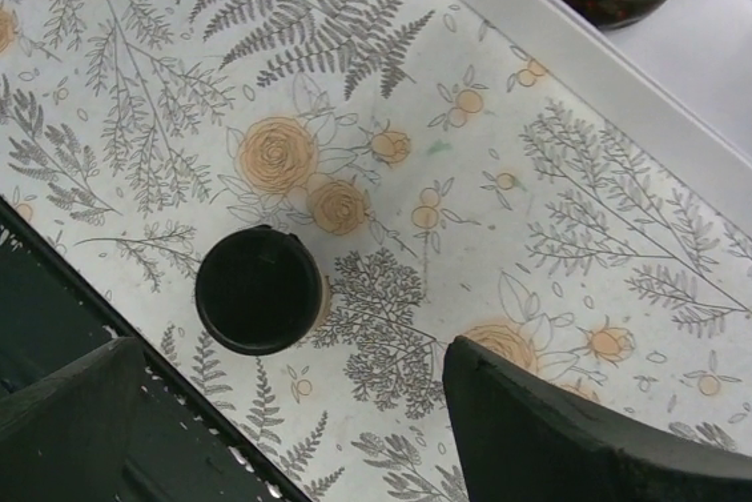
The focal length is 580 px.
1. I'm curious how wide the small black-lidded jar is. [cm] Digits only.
4.1
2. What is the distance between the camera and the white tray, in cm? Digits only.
23.7
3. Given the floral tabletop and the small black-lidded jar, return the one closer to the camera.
small black-lidded jar
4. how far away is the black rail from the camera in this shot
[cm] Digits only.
30.0
